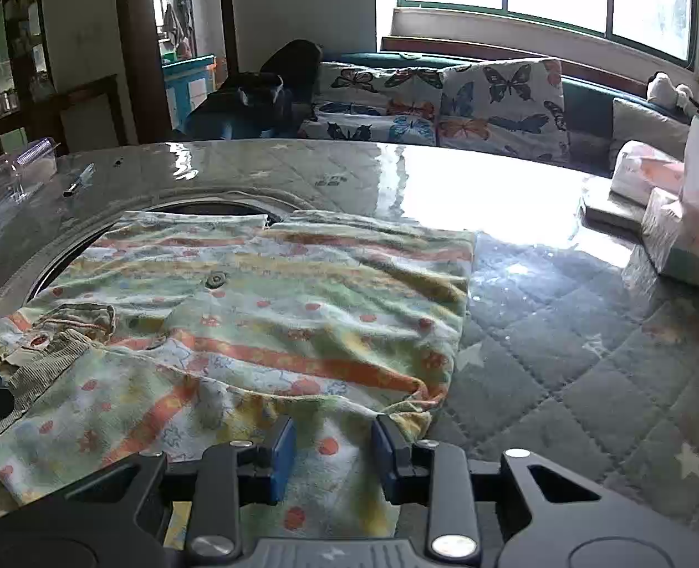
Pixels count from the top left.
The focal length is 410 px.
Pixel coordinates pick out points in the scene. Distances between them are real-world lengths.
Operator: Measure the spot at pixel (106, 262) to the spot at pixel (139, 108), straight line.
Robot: 264.4 cm
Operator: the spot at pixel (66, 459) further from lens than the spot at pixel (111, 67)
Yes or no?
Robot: no
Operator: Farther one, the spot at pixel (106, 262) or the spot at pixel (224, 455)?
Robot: the spot at pixel (106, 262)
